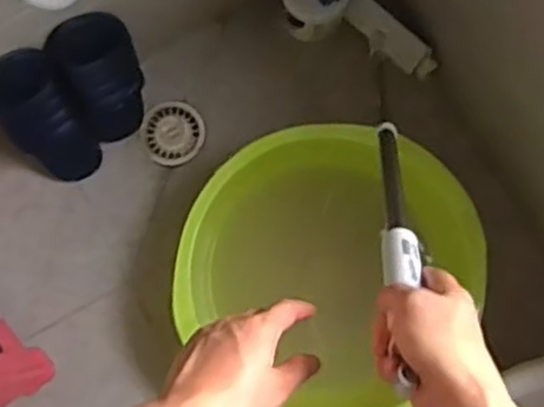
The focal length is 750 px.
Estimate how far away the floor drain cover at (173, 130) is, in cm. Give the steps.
Edges: (173, 101), (173, 168)
Actual size ≈ 12.3 cm
Size in the image = 168 − 101 = 67 px
Depth = focal length × actual size ÷ size in the image = 750 × 12.3 ÷ 67 = 137.7 cm
